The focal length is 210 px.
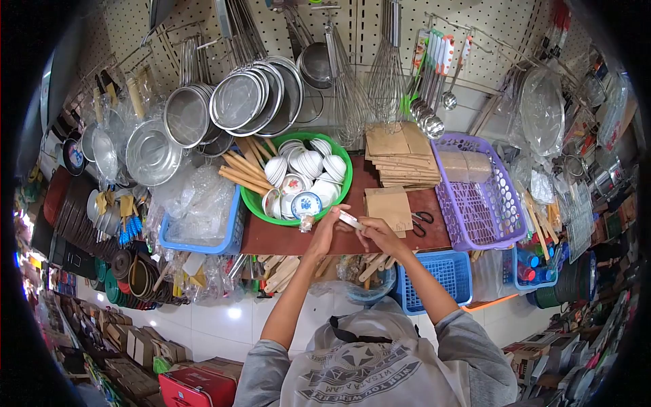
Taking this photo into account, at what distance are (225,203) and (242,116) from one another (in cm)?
29.6

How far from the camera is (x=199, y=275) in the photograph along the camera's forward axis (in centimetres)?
87.6

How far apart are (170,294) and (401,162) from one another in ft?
4.99

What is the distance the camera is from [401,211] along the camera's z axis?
59.9 cm

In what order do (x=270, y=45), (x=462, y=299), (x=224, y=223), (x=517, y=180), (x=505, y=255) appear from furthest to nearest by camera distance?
(x=462, y=299)
(x=505, y=255)
(x=517, y=180)
(x=224, y=223)
(x=270, y=45)

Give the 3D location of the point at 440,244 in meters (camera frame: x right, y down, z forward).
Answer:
(0.364, 0.136, 0.640)

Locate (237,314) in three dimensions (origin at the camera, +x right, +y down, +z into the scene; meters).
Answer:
(-1.797, 2.031, 3.208)

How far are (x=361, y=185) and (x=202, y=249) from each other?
1.899ft

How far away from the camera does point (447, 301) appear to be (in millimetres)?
374

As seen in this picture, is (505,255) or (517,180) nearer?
(517,180)

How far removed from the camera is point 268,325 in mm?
369

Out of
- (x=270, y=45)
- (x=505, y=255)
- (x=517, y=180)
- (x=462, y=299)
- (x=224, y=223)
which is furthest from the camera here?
(x=462, y=299)

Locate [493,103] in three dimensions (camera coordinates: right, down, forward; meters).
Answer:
(0.564, -0.359, 0.511)

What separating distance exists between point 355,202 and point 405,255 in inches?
13.74

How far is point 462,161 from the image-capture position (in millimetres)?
674

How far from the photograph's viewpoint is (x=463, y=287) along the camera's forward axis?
3.047 ft

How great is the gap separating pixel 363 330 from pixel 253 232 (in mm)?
475

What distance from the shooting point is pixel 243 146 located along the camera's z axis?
61.8 centimetres

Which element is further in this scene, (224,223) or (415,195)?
(415,195)

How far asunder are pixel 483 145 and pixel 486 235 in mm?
374

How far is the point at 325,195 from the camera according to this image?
58.5cm

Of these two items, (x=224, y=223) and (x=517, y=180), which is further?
(x=517, y=180)

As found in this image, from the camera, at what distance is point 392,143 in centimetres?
63.0
